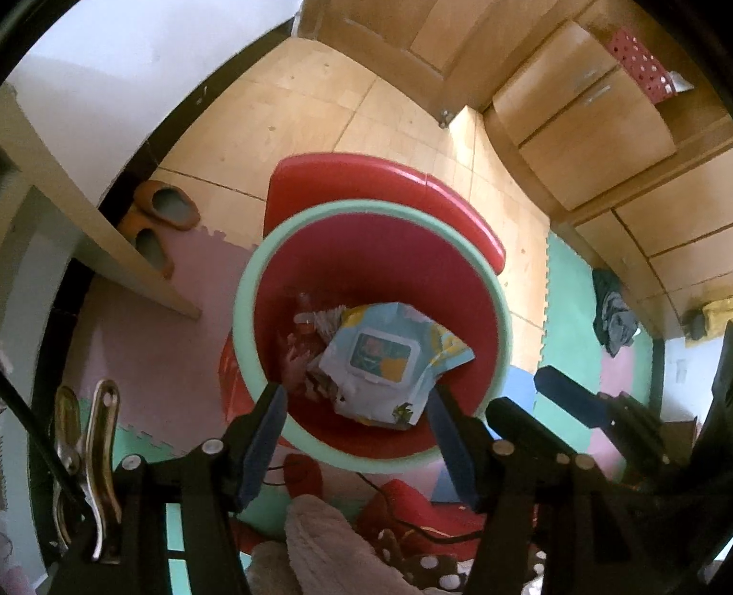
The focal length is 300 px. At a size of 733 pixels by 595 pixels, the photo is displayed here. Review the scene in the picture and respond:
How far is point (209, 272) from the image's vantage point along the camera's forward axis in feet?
2.139

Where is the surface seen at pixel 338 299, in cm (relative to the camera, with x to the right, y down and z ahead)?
(-3.9, 0.3, 41.2)

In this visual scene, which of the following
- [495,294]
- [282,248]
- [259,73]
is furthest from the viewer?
[259,73]

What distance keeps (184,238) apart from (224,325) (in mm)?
260

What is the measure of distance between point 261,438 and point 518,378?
99.3cm

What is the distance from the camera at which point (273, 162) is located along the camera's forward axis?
77.2 cm

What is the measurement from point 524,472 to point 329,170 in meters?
0.274

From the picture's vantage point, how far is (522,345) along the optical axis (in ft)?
2.989

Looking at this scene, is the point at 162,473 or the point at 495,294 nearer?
the point at 162,473

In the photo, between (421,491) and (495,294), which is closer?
(495,294)

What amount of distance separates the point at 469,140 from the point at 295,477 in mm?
1349

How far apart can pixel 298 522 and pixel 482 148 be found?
1.419 m

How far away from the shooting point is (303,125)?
2.743ft

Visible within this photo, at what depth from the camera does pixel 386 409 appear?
1.014 ft

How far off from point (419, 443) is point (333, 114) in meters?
1.025

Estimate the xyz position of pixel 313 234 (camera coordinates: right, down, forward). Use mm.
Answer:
(-48, -58, 262)

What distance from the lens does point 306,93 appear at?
34.58 inches

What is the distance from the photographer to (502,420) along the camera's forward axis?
118 mm

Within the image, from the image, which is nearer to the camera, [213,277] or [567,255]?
[213,277]

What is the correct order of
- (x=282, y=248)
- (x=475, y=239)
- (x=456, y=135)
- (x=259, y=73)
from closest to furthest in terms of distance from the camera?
(x=282, y=248), (x=475, y=239), (x=259, y=73), (x=456, y=135)

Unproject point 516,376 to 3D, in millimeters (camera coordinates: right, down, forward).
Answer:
(510, 259, 873)

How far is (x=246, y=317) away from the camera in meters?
0.187

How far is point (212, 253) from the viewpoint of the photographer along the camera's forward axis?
66.5cm
